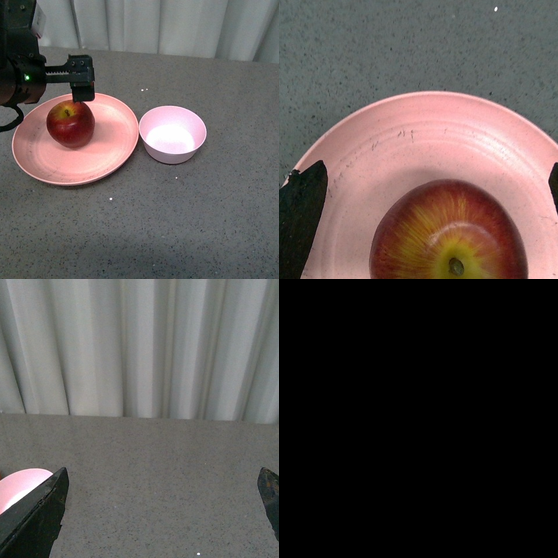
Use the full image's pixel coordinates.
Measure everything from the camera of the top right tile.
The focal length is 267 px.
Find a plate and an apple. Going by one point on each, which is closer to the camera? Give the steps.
Plate: at (425, 129), depth ≈ 20.6 cm
Apple: at (447, 236), depth ≈ 11.6 cm
Depths: 11.6 < 20.6
Answer: apple
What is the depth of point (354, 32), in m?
0.253
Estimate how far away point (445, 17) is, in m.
0.279
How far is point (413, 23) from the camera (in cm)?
26.8
